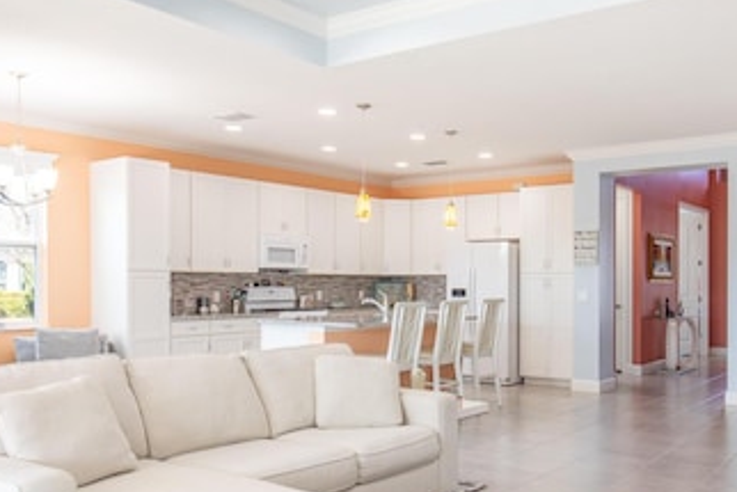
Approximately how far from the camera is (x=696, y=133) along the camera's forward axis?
6720mm

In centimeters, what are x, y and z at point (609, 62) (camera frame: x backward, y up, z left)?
(-458, 113, -149)

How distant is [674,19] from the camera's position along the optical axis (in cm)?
378

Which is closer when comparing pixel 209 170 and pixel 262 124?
pixel 262 124

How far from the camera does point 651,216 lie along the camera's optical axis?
9.41 m

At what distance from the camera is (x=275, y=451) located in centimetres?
328

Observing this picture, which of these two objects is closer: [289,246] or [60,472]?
[60,472]

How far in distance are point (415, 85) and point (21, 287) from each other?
388 centimetres

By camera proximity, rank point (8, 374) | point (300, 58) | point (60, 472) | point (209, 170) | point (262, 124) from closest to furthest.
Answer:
point (60, 472) → point (8, 374) → point (300, 58) → point (262, 124) → point (209, 170)

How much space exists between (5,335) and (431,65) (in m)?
4.28

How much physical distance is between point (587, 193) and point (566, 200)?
0.57 m

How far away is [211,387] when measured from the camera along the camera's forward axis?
3511mm

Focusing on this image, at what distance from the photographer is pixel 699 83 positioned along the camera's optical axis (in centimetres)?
500

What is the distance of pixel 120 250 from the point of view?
22.9 ft

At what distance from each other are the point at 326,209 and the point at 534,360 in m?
3.00

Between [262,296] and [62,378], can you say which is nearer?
[62,378]

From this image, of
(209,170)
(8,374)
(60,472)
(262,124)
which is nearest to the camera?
(60,472)

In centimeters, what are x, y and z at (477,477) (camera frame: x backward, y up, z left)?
(-441, -138, -65)

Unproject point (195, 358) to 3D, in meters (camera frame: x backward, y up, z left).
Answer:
(-3.64, -0.53, 0.79)

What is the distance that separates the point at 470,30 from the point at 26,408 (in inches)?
112

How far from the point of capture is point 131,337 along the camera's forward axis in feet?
22.7

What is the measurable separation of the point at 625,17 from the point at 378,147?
13.6 feet

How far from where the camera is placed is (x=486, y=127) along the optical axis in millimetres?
6596
